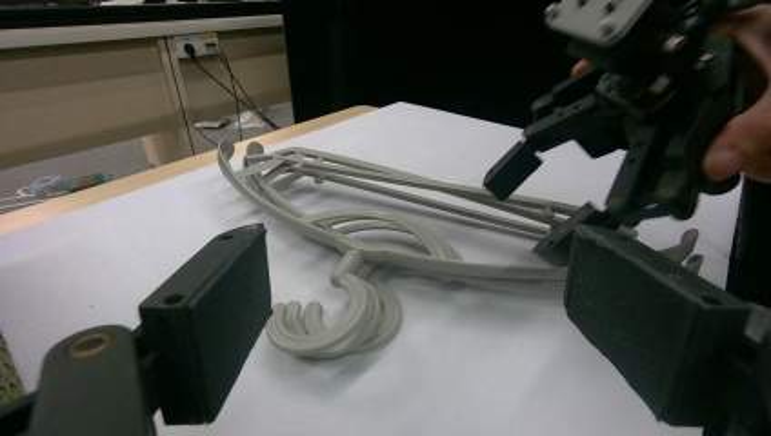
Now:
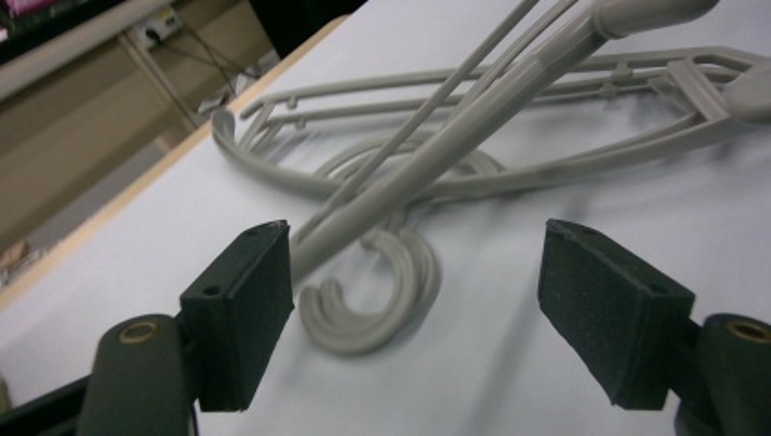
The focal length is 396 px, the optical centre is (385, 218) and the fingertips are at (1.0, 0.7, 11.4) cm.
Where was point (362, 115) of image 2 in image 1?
[368, 191]
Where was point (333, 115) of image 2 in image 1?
[346, 183]
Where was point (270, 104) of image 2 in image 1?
[300, 155]
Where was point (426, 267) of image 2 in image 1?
[389, 315]
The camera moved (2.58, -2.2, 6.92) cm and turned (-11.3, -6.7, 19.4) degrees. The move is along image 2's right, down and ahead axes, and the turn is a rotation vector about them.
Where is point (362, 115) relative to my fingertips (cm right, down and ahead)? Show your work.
In image 1: (368, 191)
Lens distortion: small
With the camera's turn undone = (368, 191) rotated by (11.3, 6.7, -19.4) degrees = (392, 111)
Parallax in x = 392 - 362 = 30 px
Pixels from centre = 392 - 385 = 7 px
Depth = (focal length * move right - pixels from centre * move ahead) / parallax = (396 * 2.58 - 7 * 6.92) / 30 = (1021.68 - 48.44) / 30 = 973.24 / 30 = 32.4 cm
Right of the camera = (x - centre x) * depth / focal length = (362 - 385) * 32.4 / 396 = -1.9 cm
Down from the camera = (y - centre y) * depth / focal length = (115 - 218) * 32.4 / 396 = -8.4 cm
Offset = (right, down, depth) - fingertips = (-1.9, -8.4, 32.4) - (1.0, 0.7, 11.4) = (-2.9, -9.1, 21.0) cm
Between the fingers? no
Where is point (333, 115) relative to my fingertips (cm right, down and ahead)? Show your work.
In image 1: (346, 183)
Lens distortion: small
With the camera's turn undone = (346, 183) rotated by (11.3, 6.7, -19.4) degrees = (368, 112)
Parallax in x = 368 - 333 = 35 px
Pixels from centre = 368 - 385 = -17 px
Depth = (focal length * move right - pixels from centre * move ahead) / parallax = (396 * 2.58 - (-17) * 6.92) / 35 = (1021.68 - (-117.64)) / 35 = 1139.32 / 35 = 32.6 cm
Right of the camera = (x - centre x) * depth / focal length = (333 - 385) * 32.6 / 396 = -4.3 cm
Down from the camera = (y - centre y) * depth / focal length = (115 - 218) * 32.6 / 396 = -8.5 cm
Offset = (right, down, depth) - fingertips = (-4.3, -8.5, 32.6) - (1.0, 0.7, 11.4) = (-5.3, -9.2, 21.2) cm
Between the fingers? no
